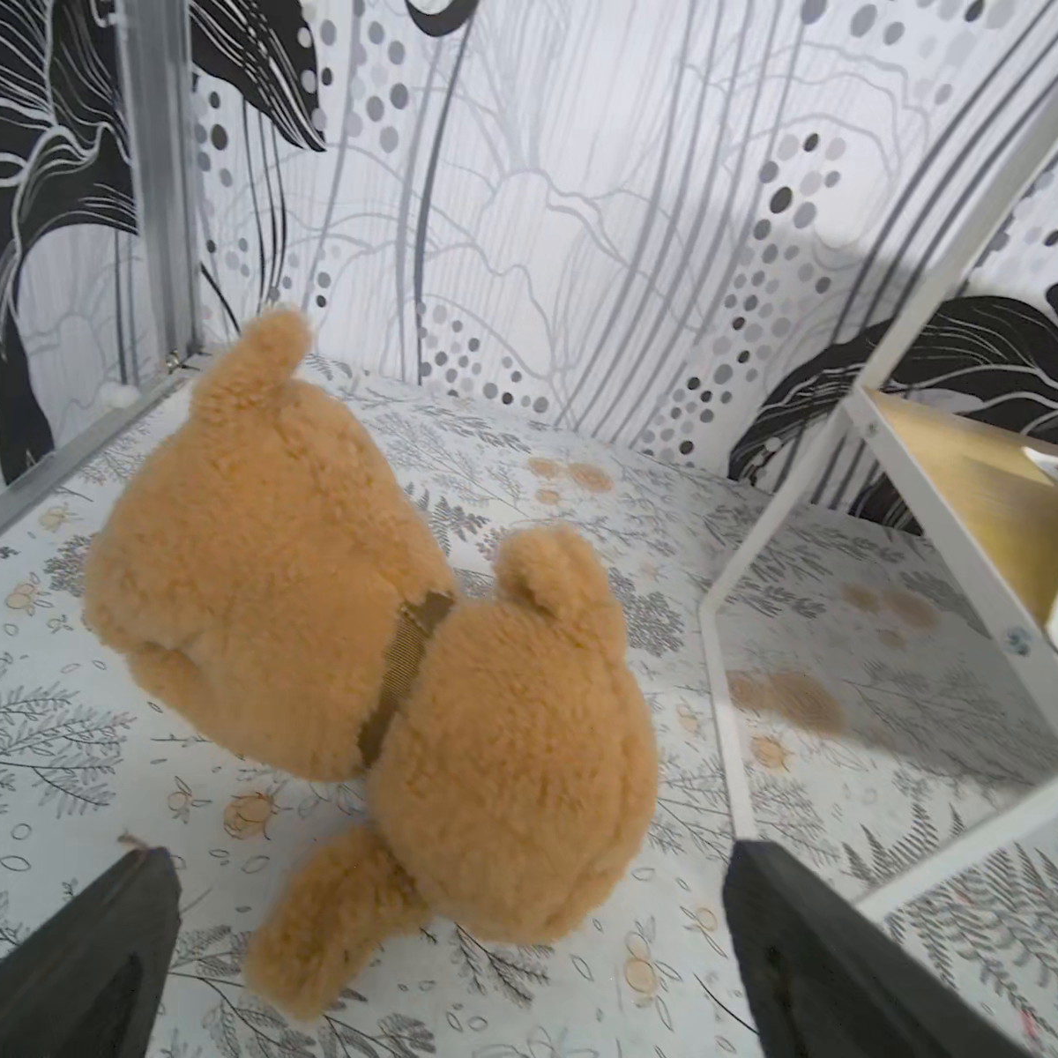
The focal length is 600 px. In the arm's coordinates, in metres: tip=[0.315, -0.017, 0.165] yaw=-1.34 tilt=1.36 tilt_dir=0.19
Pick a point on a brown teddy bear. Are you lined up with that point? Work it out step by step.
Brown teddy bear: at (270, 582)
Going straight down, the gripper lands: below the picture
Gap right in the picture: about -0.049 m
Gap up in the picture: about 0.107 m
Picture right, in the arm's axes = (cos(yaw), sin(yaw)) = (cos(-1.34), sin(-1.34)) = (0.229, -0.973)
Picture up, in the arm's axes = (-sin(yaw), cos(yaw)) = (0.973, 0.229)
Move = gap right * picture right + gap up * picture up = -0.049 * (0.229, -0.973) + 0.107 * (0.973, 0.229) = (0.093, 0.072) m
New position = tip + move = (0.315, -0.017) + (0.093, 0.072) = (0.408, 0.055) m
Distance to move = sqrt(0.093^2 + 0.072^2) = 0.118 m
Lined up (within 0.02 m)? 0.118 >= 0.02, so no
